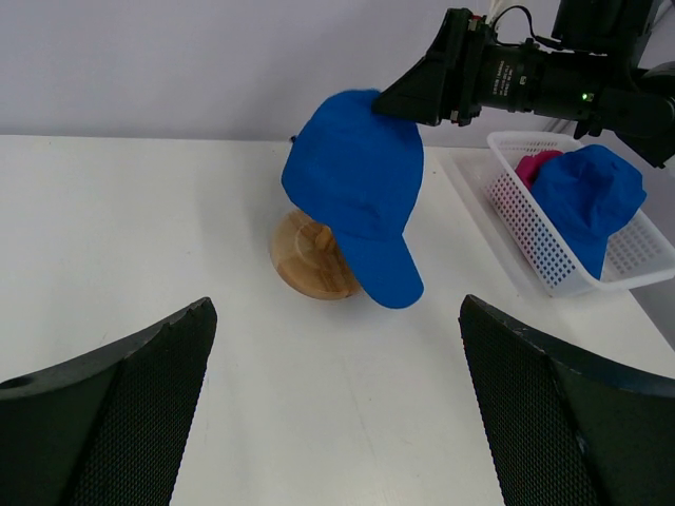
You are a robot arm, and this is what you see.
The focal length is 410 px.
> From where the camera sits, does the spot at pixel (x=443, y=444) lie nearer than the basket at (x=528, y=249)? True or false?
True
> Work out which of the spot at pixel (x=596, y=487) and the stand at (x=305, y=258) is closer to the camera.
The spot at pixel (x=596, y=487)
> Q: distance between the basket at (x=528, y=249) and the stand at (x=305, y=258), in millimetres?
408mm
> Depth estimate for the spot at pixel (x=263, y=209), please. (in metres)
0.630m
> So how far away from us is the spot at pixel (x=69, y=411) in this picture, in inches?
2.8in
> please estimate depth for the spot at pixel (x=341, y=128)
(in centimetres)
42.0cm
